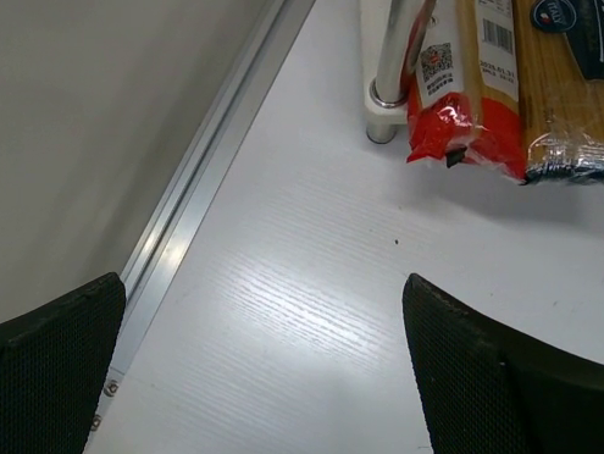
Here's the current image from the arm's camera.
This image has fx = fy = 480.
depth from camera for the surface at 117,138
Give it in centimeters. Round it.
43
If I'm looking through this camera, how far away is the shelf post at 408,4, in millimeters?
262
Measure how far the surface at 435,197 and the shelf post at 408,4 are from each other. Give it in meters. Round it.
0.18
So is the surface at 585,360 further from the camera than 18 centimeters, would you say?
no
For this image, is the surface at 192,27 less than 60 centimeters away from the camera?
yes
